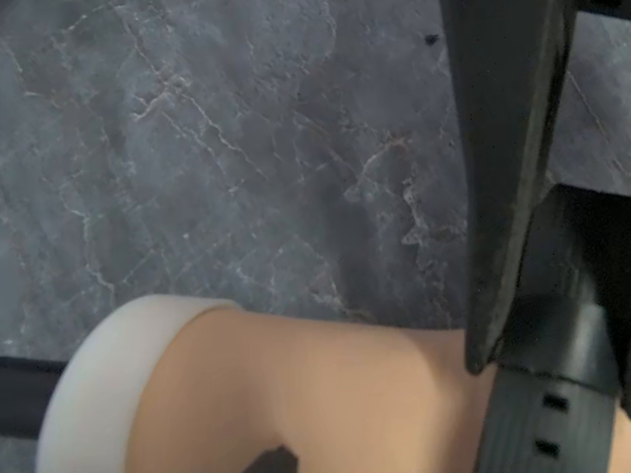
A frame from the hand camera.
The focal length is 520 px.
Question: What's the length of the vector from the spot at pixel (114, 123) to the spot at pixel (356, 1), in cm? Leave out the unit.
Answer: 9.8

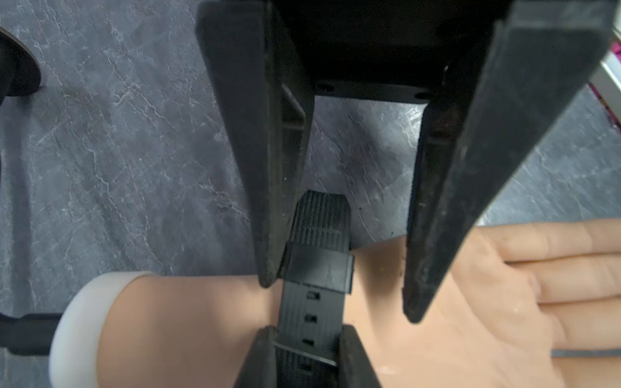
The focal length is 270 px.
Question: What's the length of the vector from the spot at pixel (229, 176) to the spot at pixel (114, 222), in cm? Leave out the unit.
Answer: 8.3

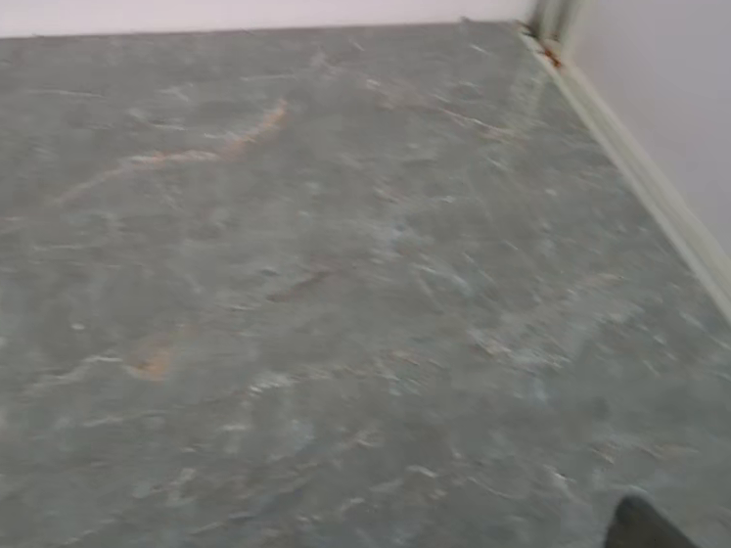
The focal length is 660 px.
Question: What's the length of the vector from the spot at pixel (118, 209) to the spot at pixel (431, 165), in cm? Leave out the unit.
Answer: 20.7

